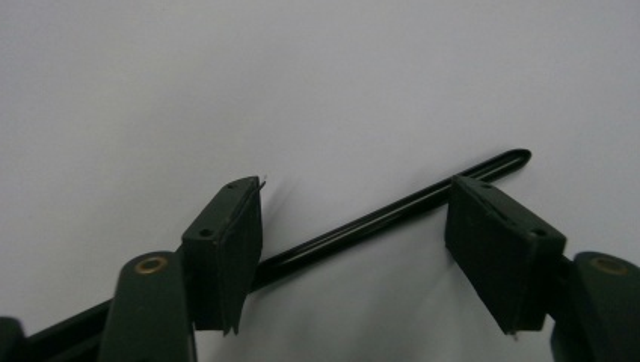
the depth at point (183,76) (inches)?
Around 5.3 in.

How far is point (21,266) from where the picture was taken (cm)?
I'd say 11.3 cm.

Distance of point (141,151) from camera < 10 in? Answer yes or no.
yes

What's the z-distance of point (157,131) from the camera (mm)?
Roughly 127 mm from the viewpoint.

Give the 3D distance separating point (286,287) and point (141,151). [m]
roughly 0.076 m

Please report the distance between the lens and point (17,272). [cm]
I'd estimate 11.2 cm.

